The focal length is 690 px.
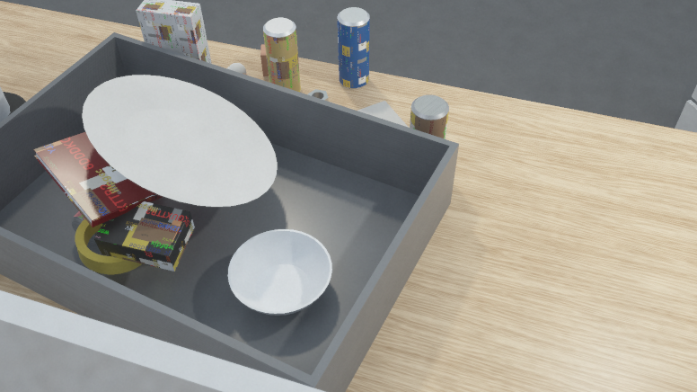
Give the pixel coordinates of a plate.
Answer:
(180, 140)

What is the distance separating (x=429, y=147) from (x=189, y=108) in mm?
352

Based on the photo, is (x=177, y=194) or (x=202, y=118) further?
(x=202, y=118)

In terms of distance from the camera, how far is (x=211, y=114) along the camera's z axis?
3.316 ft

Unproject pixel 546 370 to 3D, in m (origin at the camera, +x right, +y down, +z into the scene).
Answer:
(0.239, 0.211, 0.836)

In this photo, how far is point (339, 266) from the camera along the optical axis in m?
0.94

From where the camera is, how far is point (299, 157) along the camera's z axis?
1087 millimetres

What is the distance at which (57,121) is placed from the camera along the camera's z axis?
3.490 ft

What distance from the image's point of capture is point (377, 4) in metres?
2.54

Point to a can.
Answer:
(282, 53)

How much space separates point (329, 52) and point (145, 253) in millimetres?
1612

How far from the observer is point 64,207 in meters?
1.02

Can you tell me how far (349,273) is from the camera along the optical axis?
0.93 m

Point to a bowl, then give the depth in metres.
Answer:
[279, 271], 0.932 metres

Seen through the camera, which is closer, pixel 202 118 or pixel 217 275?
pixel 217 275

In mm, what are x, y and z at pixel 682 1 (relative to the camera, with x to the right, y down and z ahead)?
(1206, -703, 2521)

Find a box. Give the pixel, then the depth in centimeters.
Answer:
[147,236], 84.9 centimeters

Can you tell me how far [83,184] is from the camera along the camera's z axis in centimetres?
86.5

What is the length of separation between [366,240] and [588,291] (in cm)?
30.3

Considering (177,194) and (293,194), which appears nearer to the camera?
(177,194)

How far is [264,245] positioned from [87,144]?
0.27 metres
